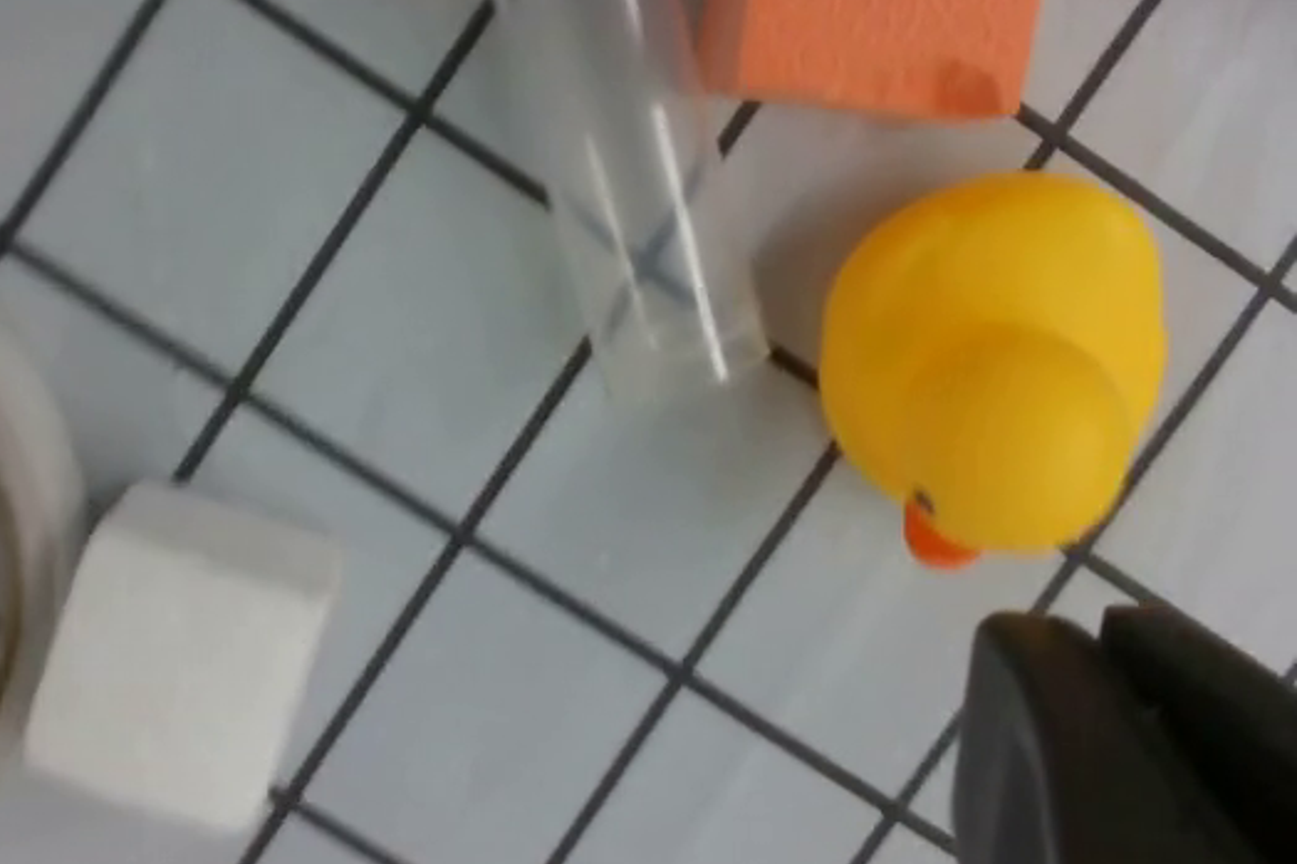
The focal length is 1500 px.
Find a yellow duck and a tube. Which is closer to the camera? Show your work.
Yellow duck: pixel (993, 355), depth ≈ 18.1 cm
Tube: pixel (617, 105), depth ≈ 22.1 cm
Compare the depths: 18.1 < 22.1
Closer: yellow duck
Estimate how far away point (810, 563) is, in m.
0.23
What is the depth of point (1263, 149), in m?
0.22
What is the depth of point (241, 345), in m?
0.22
